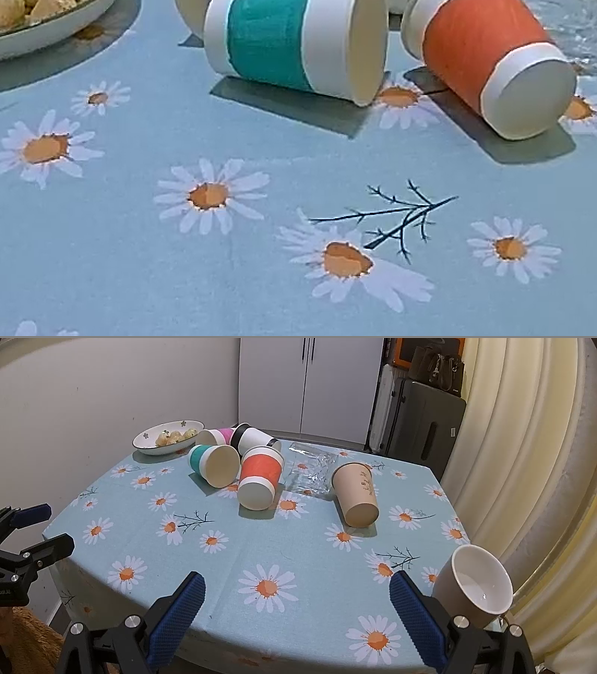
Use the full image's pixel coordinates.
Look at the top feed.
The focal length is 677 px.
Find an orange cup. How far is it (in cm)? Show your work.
Location: (489, 60)
Edge pixels: (451, 90), (531, 12)
Size in the image = √((531 - 451)² + (90 - 12)²) = 112 px
True size ≈ 6.2 cm
Distance from the camera = focal length × true size / size in the image = 677 × 6.2 / 112 = 37.5 cm
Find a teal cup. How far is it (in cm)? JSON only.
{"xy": [295, 37], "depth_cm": 35.1}
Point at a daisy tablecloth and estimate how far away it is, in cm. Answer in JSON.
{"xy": [238, 309], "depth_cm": 26.7}
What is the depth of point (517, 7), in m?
0.358
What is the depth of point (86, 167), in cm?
33.3
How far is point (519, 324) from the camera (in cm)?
26.6
